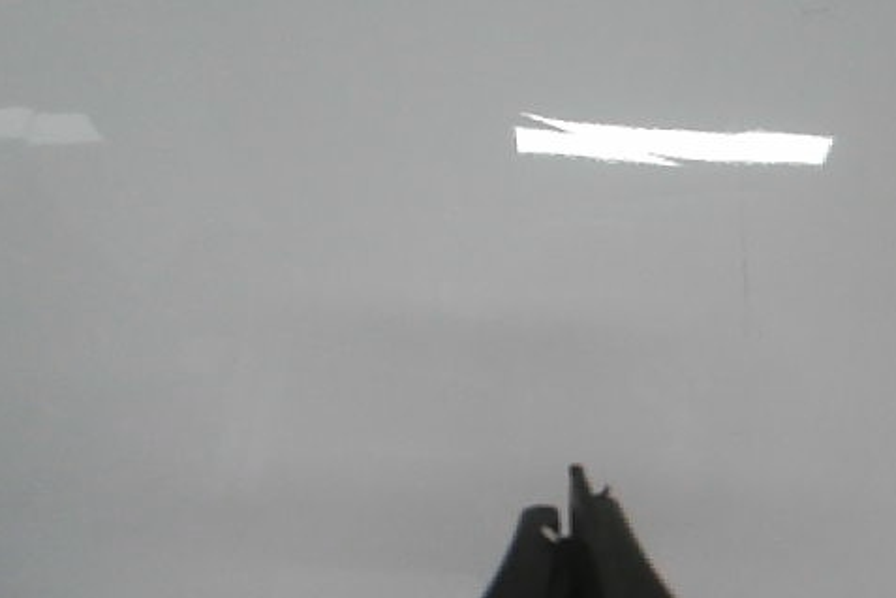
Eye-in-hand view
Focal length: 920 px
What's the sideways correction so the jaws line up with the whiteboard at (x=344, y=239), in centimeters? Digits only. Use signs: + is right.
-8.5
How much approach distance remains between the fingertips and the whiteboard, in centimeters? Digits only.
24.1
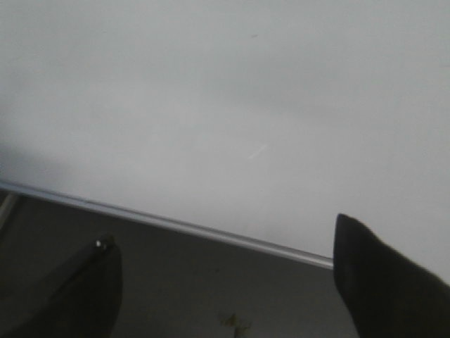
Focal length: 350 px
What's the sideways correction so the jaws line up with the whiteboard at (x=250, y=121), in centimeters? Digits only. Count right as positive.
2.4
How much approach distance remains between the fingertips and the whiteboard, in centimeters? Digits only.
24.9
